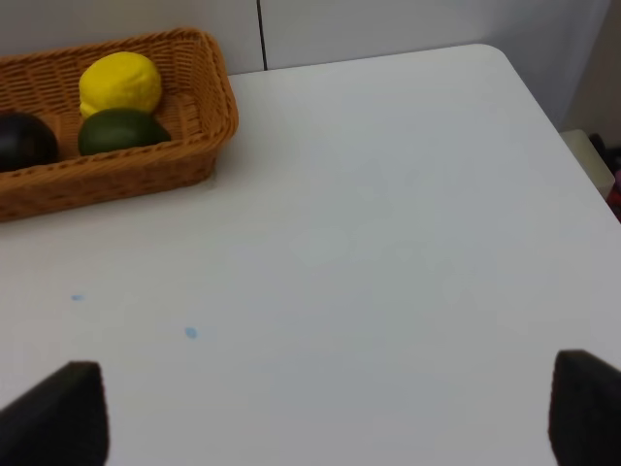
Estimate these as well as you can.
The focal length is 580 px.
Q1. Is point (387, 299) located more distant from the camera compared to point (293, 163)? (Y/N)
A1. N

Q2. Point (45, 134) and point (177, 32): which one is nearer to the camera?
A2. point (45, 134)

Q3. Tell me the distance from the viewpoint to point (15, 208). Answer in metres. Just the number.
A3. 0.493

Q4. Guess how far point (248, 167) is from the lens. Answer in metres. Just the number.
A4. 0.546

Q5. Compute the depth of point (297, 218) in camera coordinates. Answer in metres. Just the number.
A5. 0.500

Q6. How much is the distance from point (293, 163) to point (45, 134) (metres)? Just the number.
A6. 0.215

